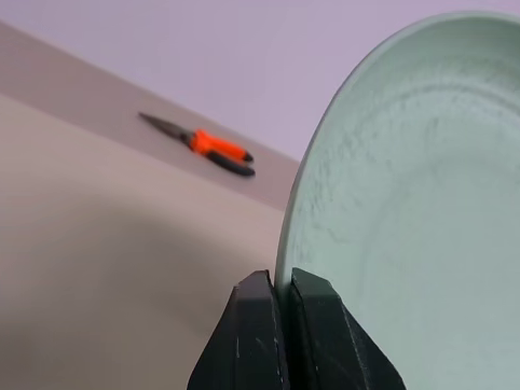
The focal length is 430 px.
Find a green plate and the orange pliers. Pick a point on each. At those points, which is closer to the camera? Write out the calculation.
Green plate: at (436, 205), depth ≈ 14.3 cm
Orange pliers: at (222, 153), depth ≈ 54.9 cm
Comparison: 14.3 < 54.9
Closer to the camera: green plate
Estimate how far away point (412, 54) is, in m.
0.13
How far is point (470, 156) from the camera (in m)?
0.15
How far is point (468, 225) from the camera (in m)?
0.15
